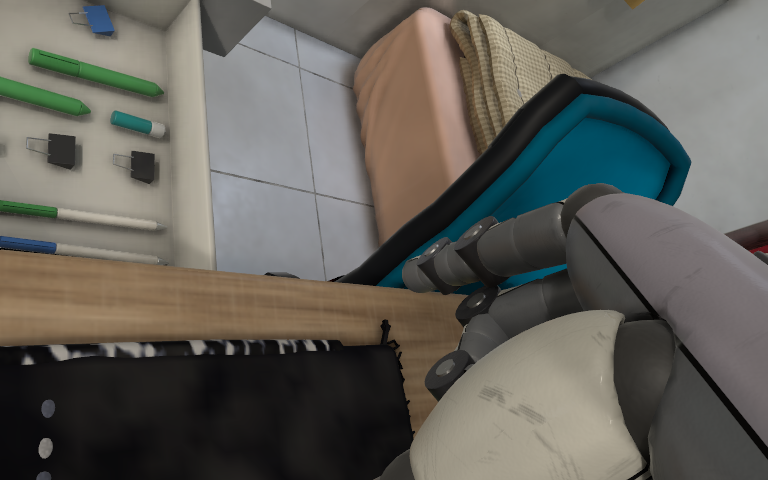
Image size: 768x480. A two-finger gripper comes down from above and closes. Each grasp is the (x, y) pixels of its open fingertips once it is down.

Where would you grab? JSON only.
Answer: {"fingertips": [[32, 146], [85, 158]]}

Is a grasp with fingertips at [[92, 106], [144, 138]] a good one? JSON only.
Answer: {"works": false, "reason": "finger_hits_object"}

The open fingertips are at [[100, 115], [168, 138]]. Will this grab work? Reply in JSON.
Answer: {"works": false, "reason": "blocked"}

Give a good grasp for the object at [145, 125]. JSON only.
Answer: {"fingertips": [[135, 143], [136, 112]]}

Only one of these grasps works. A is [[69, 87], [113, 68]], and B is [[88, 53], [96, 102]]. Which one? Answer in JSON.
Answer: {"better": "B", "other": "slips"}

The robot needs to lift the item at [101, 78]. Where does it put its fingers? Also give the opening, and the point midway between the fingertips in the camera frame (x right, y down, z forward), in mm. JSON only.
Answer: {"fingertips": [[98, 63], [99, 95]], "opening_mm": 35, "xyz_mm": [-267, -151, 567]}

